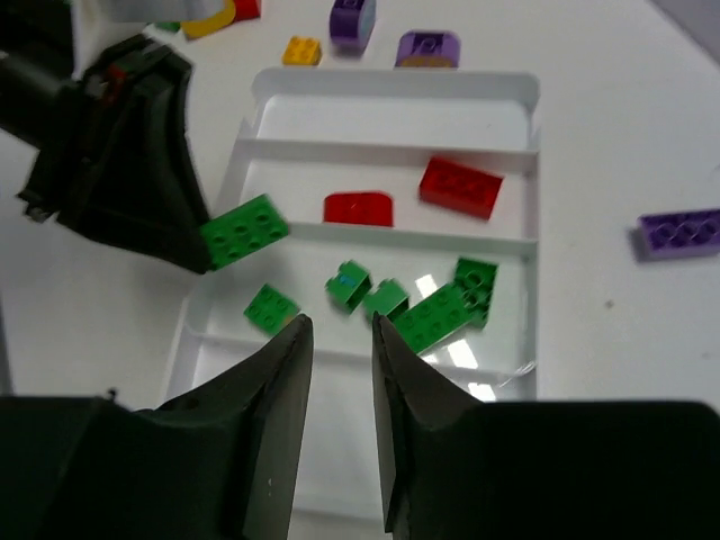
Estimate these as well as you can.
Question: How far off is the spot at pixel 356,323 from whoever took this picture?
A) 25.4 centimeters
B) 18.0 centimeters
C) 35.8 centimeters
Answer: C

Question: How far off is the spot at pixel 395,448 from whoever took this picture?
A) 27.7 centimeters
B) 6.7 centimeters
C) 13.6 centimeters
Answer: B

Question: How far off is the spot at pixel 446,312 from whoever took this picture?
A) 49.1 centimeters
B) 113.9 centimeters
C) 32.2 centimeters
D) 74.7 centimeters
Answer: C

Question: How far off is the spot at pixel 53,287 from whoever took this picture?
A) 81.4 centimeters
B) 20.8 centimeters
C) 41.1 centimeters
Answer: C

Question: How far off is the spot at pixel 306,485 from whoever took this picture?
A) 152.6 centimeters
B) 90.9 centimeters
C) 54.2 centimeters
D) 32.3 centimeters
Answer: D

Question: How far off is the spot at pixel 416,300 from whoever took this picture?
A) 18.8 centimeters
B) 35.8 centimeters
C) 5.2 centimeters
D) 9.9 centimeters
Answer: B

